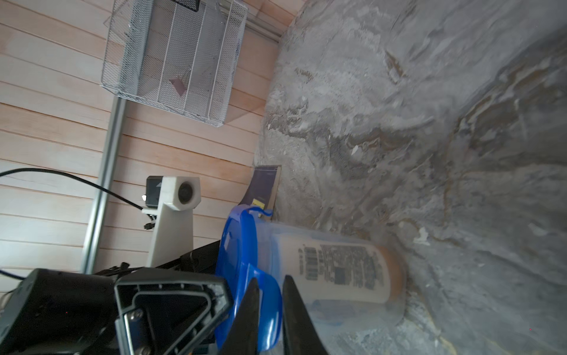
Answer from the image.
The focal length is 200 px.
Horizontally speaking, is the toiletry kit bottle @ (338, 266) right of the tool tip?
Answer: Yes.
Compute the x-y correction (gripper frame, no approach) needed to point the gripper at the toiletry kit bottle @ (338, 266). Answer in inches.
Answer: You'd move 1.8in to the right and 1.0in down.
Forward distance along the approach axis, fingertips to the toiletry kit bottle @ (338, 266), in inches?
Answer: Still 1.3in.
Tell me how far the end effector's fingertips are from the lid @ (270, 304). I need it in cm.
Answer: Close to 1.0cm.
